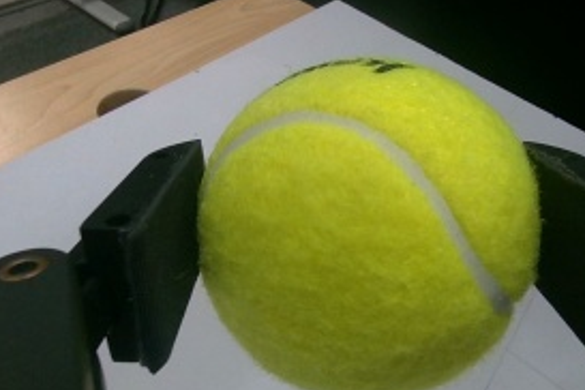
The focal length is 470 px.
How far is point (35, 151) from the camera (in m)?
0.294
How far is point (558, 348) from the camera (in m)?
0.268
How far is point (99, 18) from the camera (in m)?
1.522
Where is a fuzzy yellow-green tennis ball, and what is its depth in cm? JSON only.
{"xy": [363, 223], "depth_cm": 7.8}
